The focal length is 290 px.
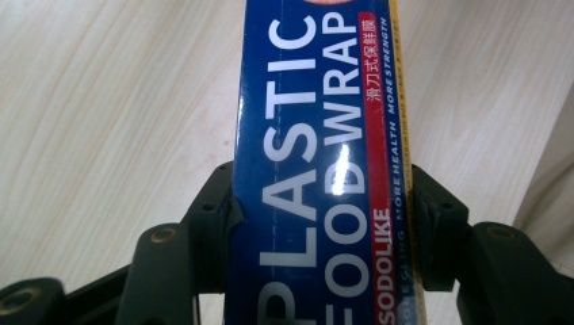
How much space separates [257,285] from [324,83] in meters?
0.06

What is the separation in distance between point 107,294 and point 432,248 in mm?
77

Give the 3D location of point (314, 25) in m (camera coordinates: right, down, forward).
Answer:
(0.009, -0.044, 0.093)

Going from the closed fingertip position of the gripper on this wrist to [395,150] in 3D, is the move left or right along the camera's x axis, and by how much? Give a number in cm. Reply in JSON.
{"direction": "right", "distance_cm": 2.1}

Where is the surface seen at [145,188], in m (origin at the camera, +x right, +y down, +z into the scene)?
(-0.108, 0.020, 0.224)

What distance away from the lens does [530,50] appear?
0.24m

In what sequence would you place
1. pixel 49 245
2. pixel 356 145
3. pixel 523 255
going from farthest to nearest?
pixel 49 245, pixel 356 145, pixel 523 255

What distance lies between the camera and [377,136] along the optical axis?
8.3 cm

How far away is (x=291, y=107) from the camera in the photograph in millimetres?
88

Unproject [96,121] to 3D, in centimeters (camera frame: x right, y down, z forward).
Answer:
(-14.6, -3.2, 22.3)

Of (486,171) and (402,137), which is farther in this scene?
(486,171)

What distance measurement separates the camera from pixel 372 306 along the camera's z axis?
2.87 inches

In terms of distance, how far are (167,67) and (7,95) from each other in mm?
120

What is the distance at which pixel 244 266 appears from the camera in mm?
79

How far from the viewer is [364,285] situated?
74mm

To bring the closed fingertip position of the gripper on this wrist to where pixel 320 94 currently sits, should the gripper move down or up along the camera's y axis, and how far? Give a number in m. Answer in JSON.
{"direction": "up", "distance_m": 0.028}

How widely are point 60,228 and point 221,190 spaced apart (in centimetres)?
21.0

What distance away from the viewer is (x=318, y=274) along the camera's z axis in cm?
7.6

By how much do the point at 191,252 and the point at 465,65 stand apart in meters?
0.26

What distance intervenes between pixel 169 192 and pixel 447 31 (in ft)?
0.85

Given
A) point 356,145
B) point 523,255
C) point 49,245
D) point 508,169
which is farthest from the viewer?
point 508,169

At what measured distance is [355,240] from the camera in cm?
7.7

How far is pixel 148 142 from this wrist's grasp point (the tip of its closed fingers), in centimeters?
16.3

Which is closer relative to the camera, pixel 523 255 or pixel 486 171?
pixel 523 255

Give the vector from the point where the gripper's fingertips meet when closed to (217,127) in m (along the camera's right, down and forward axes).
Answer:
(-0.064, -0.034, 0.114)

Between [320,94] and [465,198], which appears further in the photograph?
[465,198]

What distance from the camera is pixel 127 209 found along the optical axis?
22.3cm
